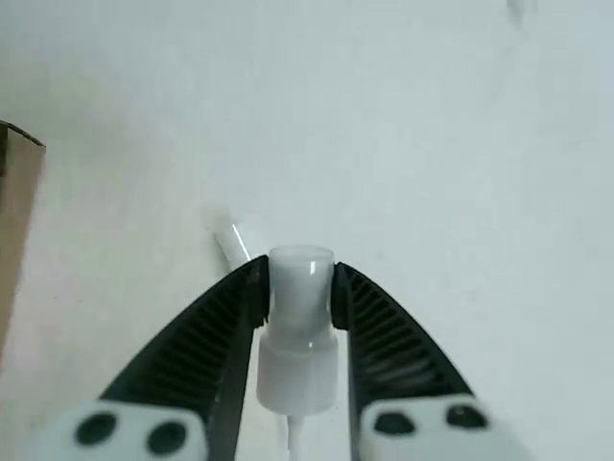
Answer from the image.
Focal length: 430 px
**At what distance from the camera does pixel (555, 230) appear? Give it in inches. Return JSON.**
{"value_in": 13.0}

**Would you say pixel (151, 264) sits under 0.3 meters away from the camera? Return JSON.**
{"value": true}

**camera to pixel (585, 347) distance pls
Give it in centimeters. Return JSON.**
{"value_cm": 33.1}

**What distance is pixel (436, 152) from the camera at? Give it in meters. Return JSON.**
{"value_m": 0.307}

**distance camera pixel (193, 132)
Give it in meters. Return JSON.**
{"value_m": 0.266}

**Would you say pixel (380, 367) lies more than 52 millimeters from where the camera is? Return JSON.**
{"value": true}

